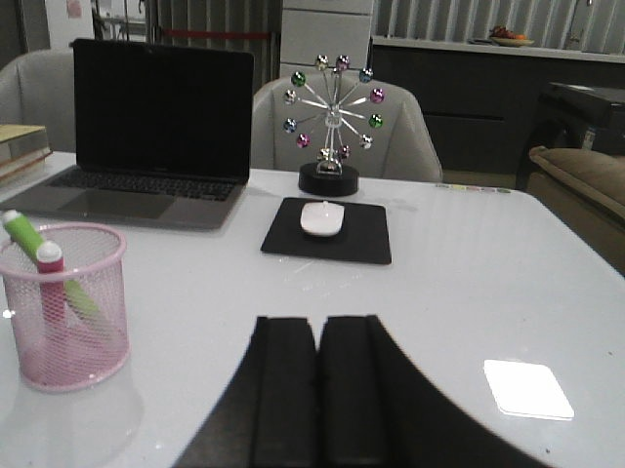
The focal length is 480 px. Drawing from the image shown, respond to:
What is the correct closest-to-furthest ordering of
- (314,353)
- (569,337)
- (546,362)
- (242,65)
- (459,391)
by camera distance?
1. (314,353)
2. (459,391)
3. (546,362)
4. (569,337)
5. (242,65)

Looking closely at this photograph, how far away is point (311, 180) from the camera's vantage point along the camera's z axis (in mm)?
800

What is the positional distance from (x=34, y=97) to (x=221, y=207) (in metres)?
0.76

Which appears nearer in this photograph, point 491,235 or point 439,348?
point 439,348

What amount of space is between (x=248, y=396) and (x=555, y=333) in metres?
0.47

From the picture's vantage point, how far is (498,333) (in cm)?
46.4

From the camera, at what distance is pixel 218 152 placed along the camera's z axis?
818 millimetres

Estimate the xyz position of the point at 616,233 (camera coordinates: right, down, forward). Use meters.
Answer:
(0.762, 0.027, 1.203)

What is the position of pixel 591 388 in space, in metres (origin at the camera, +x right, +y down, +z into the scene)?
(0.232, 0.137, 0.399)

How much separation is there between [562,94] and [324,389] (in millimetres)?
2214

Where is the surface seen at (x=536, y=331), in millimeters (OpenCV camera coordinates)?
(221, 106, 471)

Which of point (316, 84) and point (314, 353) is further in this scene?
point (316, 84)

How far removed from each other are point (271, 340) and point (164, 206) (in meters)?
0.62

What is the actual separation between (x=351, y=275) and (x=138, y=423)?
0.28m

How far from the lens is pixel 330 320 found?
115 millimetres

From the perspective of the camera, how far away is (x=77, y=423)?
13.21 inches

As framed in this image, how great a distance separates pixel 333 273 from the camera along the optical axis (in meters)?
0.56

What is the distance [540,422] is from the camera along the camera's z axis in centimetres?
36.1

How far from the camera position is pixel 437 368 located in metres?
0.41

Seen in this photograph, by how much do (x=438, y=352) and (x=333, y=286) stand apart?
0.456ft

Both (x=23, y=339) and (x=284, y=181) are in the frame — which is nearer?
(x=23, y=339)

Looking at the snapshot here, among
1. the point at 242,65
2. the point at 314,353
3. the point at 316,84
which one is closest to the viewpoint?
the point at 314,353

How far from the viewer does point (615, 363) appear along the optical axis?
43.2 cm
